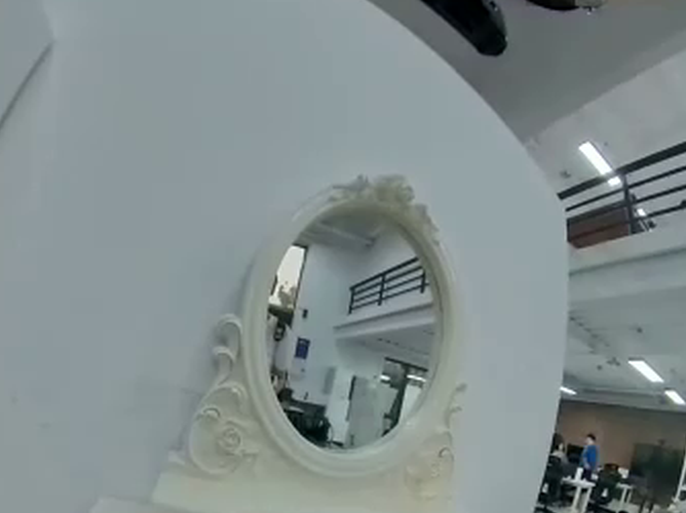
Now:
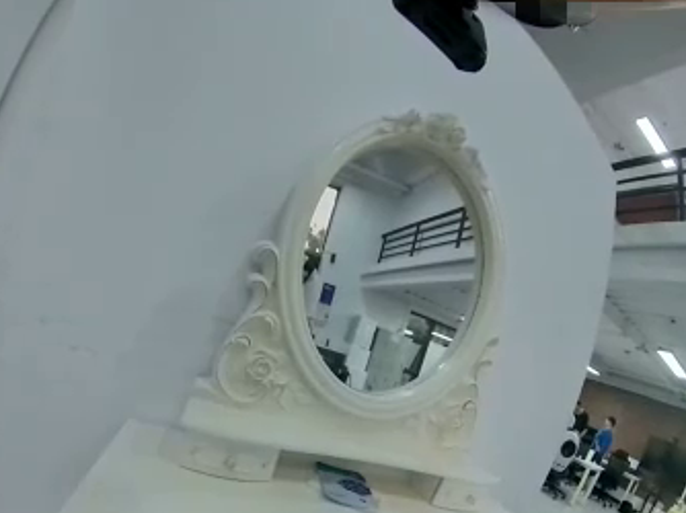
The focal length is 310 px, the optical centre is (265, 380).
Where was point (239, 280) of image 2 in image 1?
[205, 352]
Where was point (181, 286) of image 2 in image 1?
[148, 361]
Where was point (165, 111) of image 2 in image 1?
[127, 190]
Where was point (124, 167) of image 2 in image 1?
[89, 245]
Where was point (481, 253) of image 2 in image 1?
[439, 303]
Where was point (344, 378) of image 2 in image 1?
[322, 433]
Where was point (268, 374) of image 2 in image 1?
[238, 444]
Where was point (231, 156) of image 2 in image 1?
[191, 233]
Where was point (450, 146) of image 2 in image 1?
[400, 205]
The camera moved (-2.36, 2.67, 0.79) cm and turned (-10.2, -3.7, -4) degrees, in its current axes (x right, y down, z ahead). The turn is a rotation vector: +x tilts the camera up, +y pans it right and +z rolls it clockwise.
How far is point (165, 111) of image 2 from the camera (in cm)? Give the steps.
Match in image 1: (127, 190)
Lens distortion: too large to triangulate
Estimated depth ≈ 50.8 cm
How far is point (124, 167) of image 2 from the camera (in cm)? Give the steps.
Match in image 1: (89, 245)
Lens distortion: too large to triangulate
Estimated depth ≈ 52.8 cm
